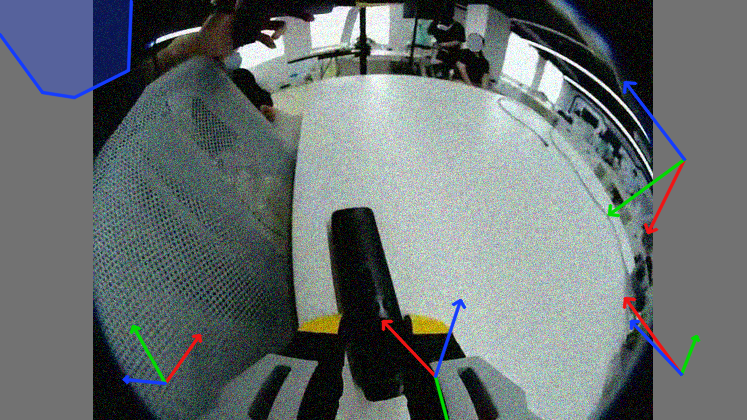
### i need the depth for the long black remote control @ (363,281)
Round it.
12cm.

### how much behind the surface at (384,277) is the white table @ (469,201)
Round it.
6cm.

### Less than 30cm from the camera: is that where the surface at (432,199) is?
Yes.

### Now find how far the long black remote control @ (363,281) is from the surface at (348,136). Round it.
21cm.

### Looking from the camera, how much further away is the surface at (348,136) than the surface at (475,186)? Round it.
5cm.

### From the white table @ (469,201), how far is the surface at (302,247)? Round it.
18cm.

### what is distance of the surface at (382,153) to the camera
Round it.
22cm.

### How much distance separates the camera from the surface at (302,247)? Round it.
15cm.

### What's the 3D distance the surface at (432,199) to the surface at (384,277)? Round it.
10cm.

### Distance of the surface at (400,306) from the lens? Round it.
13cm.

